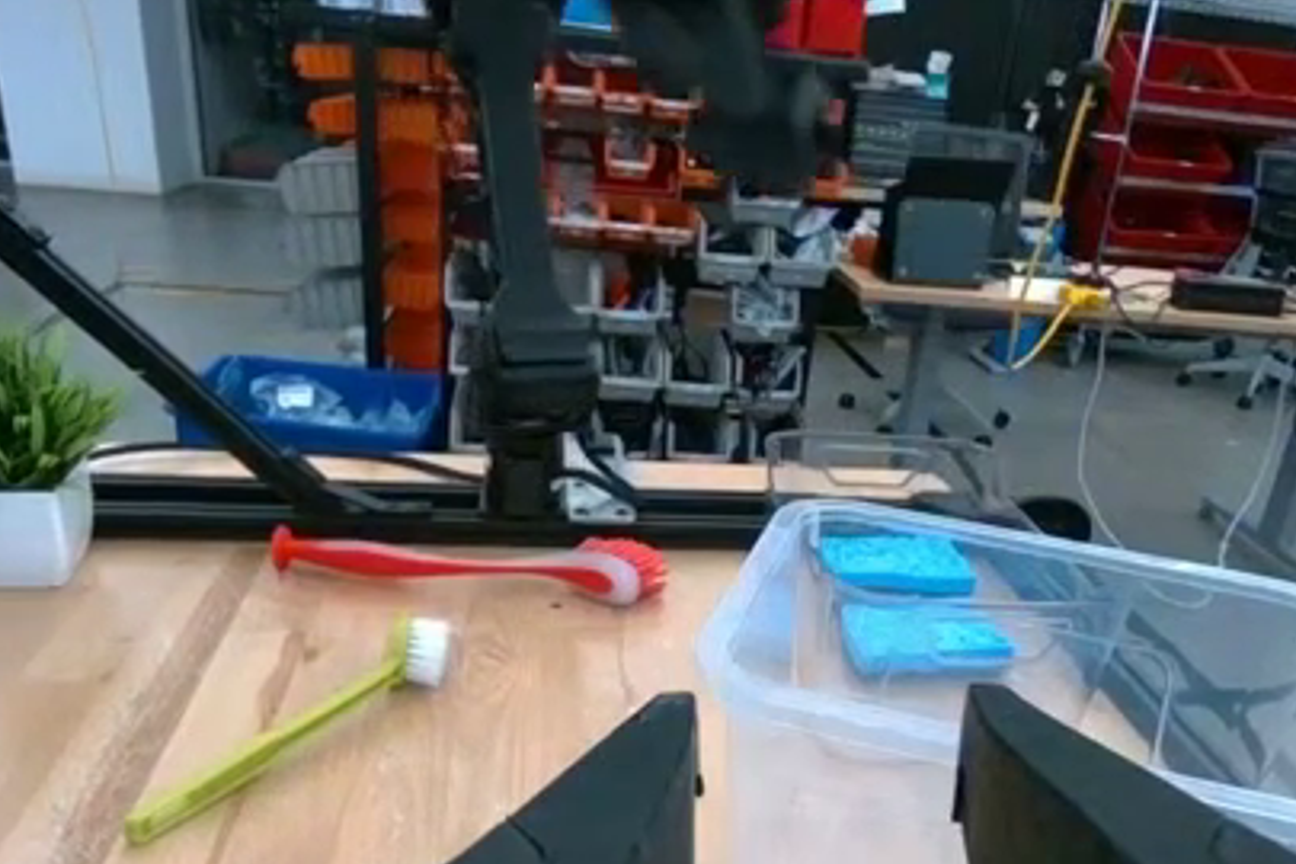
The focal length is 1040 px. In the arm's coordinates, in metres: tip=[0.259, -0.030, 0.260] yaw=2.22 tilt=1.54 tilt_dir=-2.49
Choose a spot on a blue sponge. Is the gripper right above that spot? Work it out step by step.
Blue sponge: at (910, 564)
Going straight down, the gripper lands: below the picture
Error right in the picture ~ 0.089 m
Error up in the picture ~ 0.365 m
Picture right, in the arm's axes = (cos(yaw), sin(yaw)) = (cos(2.22), sin(2.22)) = (-0.605, 0.797)
Picture up, in the arm's axes = (-sin(yaw), cos(yaw)) = (-0.797, -0.605)
Move = error right * picture right + error up * picture up = 0.089 * (-0.605, 0.797) + 0.365 * (-0.797, -0.605) = (-0.345, -0.150) m
Goal = tip + move = (0.259, -0.030) + (-0.345, -0.150) = (-0.086, -0.180) m
Distance to move = sqrt((-0.345)**2 + (-0.150)**2) = 0.376 m
Lined up (within 0.02 m)? 0.376 >= 0.02, so no
